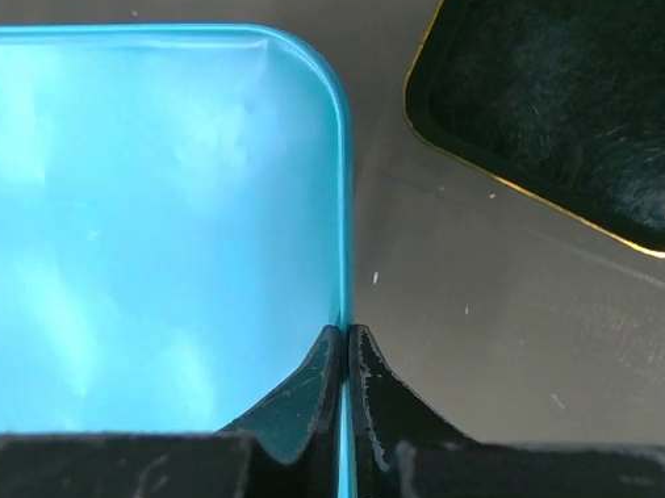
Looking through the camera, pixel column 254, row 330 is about 0.174 metres away.
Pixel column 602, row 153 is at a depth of 0.270 metres.
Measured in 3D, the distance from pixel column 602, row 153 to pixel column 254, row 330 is 0.212 metres.
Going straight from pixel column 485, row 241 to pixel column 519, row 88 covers 0.088 metres.
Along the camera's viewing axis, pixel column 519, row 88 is 0.280 metres out.
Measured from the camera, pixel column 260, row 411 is 0.084 metres away.
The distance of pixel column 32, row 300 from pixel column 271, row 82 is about 0.133 metres.
